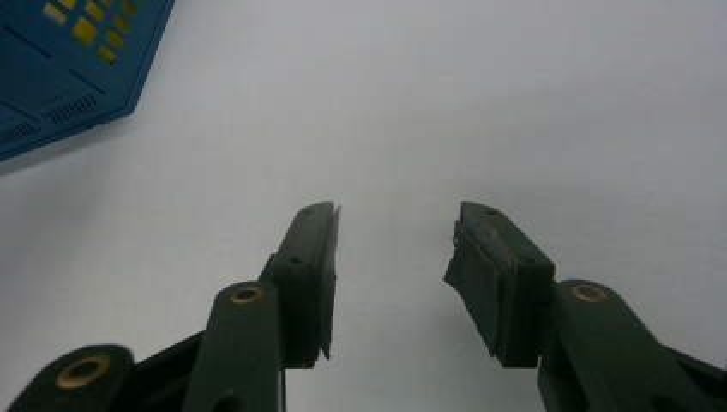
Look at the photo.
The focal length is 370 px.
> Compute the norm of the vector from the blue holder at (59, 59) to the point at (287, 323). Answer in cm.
Roughly 27.8cm.
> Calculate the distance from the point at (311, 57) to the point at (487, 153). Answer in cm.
Roughly 12.9cm.
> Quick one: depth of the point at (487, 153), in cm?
Roughly 15.2cm.
